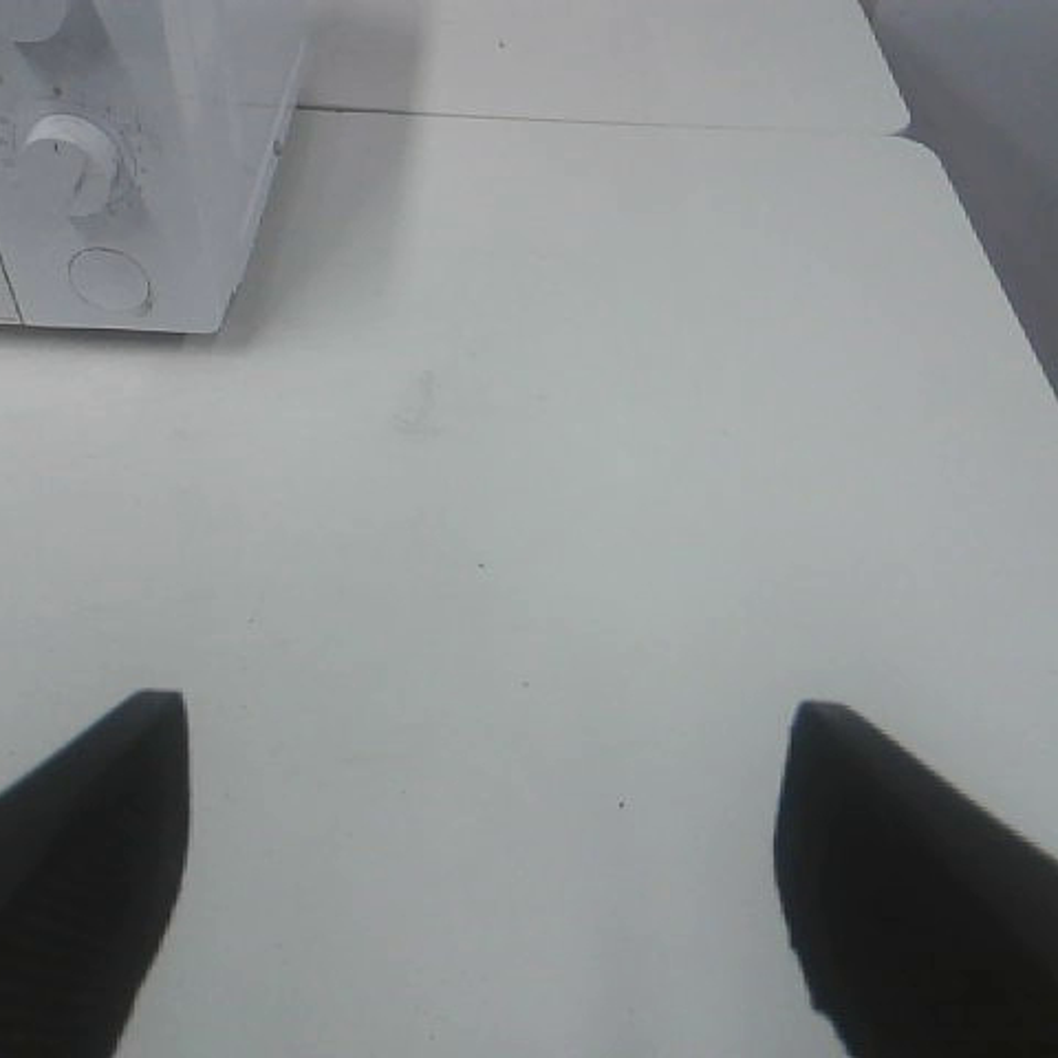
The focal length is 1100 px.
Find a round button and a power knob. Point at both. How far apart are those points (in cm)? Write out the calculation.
Round button: pixel (109, 281), depth ~ 49.2 cm
Power knob: pixel (69, 159), depth ~ 43.1 cm
Difference in the image plane ~ 3.6 cm
Depth difference = 49.2 - 43.1 = 6.1 cm
Straight-line distance = sqrt(difference in the image plane**2 + depth difference**2) = sqrt(3.6**2 + 6.1**2) = 7.1 cm
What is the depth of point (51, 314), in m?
0.51
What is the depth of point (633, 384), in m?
0.52
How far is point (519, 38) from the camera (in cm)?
76.3
